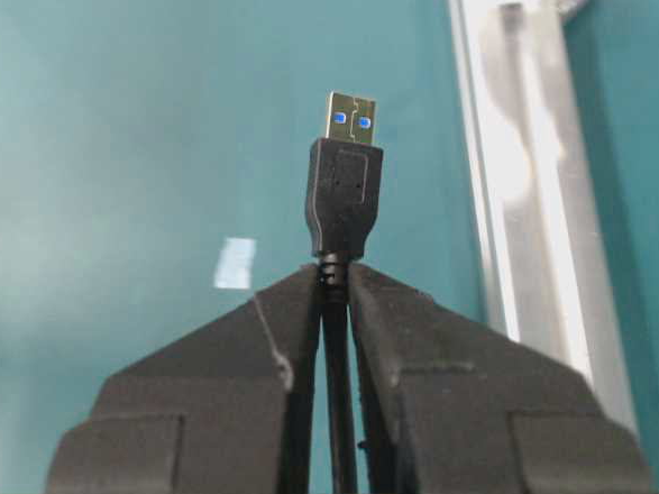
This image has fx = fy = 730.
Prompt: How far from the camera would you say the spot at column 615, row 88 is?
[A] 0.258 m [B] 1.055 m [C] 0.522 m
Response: A

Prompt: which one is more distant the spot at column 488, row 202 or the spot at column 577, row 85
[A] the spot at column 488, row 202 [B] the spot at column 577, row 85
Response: B

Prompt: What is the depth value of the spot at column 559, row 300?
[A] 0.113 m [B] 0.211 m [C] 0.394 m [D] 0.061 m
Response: B

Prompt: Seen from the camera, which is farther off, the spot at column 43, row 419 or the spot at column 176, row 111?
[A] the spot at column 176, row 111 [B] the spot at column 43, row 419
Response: A

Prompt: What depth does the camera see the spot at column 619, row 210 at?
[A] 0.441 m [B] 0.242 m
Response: B

